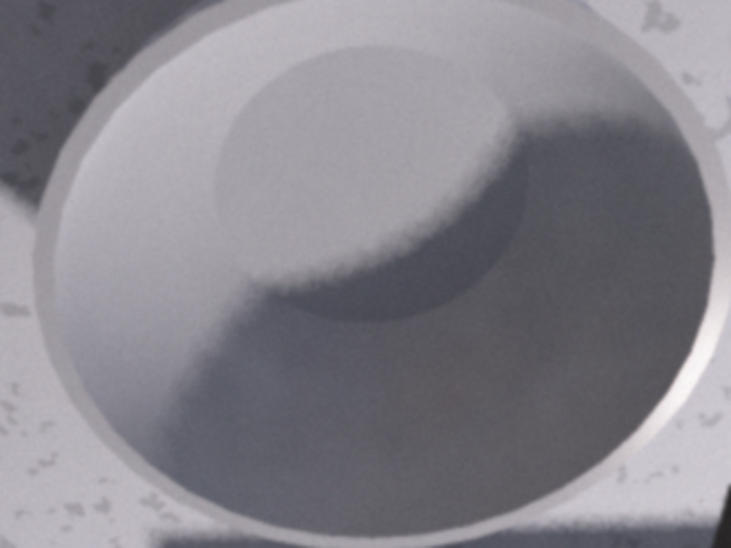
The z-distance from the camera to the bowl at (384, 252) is 19.0 cm.
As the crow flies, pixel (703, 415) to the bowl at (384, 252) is 7.7 cm.
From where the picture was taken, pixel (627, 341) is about 17.8 cm away.
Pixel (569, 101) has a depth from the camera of 16.8 cm.
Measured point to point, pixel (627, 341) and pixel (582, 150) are 3.2 cm apart.
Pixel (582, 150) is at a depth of 17.4 cm.
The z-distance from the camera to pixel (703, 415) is 22.0 cm.
